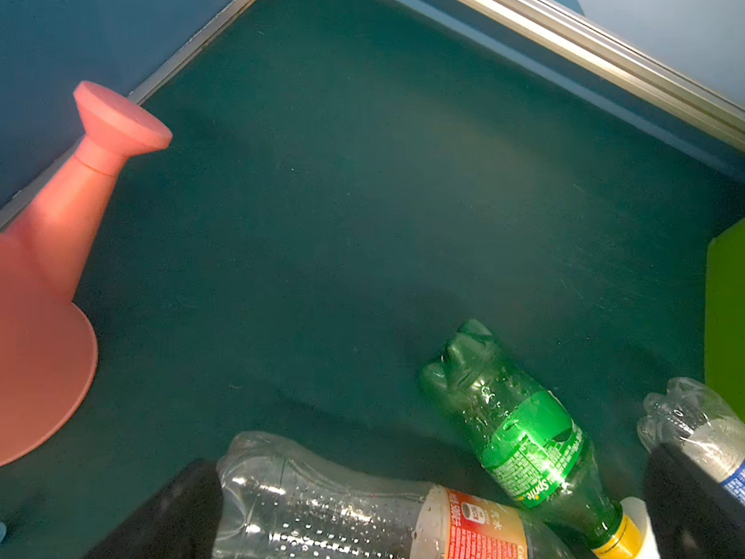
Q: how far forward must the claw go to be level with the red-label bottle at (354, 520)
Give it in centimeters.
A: 7.3
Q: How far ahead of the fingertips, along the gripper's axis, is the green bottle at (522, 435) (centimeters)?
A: 10.9
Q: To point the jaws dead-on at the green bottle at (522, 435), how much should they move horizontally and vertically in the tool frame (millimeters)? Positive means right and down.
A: (+59, +129)
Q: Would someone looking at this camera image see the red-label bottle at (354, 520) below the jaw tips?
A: yes
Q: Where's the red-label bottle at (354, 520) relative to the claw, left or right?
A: left
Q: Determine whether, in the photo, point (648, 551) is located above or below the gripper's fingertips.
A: below
